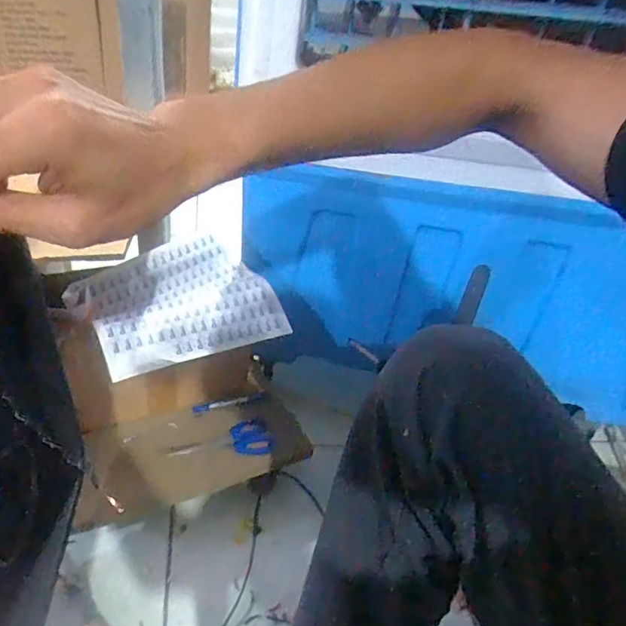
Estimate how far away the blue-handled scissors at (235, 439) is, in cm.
79.4
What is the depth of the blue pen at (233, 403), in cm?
84.2
